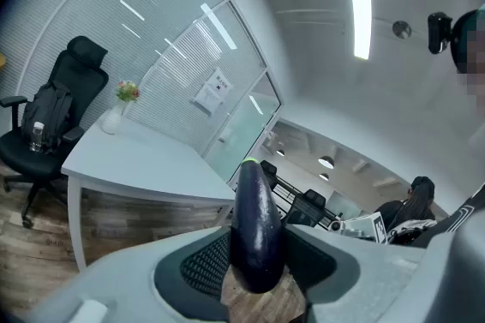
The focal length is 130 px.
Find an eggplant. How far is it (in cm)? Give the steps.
Pixel: (255, 220)
Edge pixels: (231, 226), (282, 226)
Size in the image = 282 - 231 = 51 px
Real size ≈ 4.1 cm
Depth = focal length * real size / size in the image = 130 * 4.1 / 51 = 10.5 cm
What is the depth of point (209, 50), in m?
1.109
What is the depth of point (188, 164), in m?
0.970
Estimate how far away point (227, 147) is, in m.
2.133
